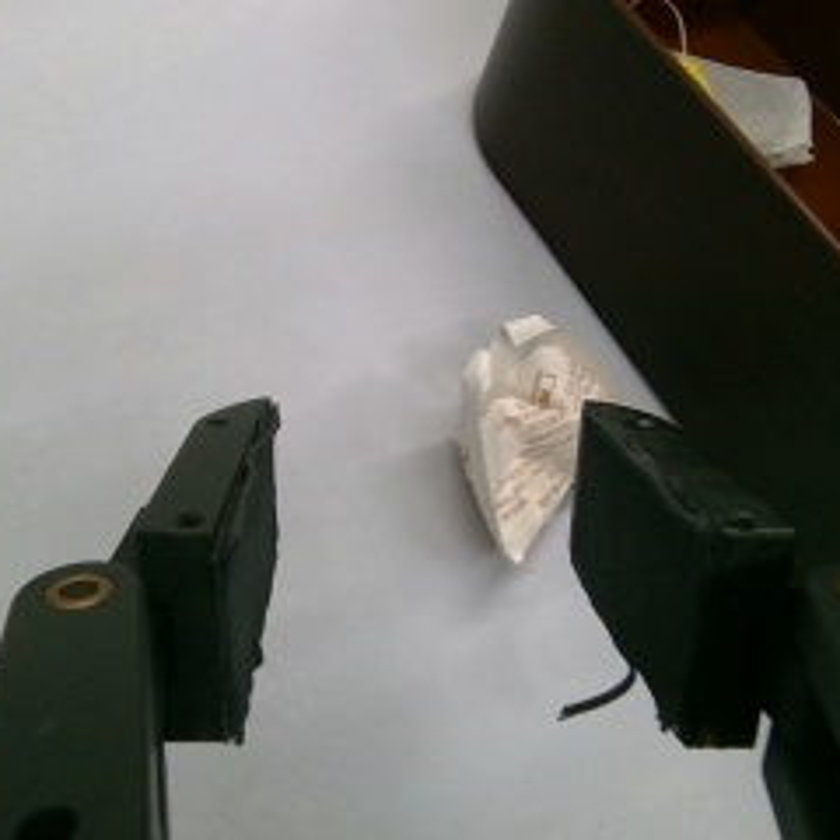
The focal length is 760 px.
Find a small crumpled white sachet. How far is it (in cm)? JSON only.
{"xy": [523, 449], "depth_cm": 16.0}
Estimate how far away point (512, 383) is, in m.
0.161
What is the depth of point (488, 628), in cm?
16.0
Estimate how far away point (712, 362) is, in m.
0.169
